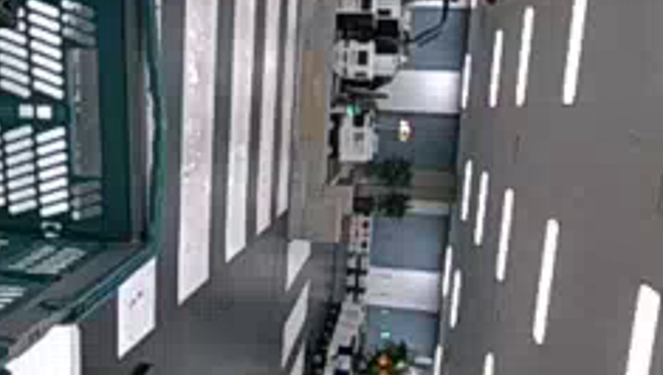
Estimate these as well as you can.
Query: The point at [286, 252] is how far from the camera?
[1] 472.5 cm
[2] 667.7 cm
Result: [2]
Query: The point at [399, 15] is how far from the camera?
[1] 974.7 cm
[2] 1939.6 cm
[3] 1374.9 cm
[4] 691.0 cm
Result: [1]
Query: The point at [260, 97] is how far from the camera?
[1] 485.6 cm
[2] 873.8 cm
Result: [1]
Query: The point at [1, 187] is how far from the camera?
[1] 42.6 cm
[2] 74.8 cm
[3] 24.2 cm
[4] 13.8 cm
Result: [1]
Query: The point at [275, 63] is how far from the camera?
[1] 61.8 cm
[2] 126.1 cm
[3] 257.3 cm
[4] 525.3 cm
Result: [4]
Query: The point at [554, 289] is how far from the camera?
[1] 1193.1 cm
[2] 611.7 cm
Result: [2]
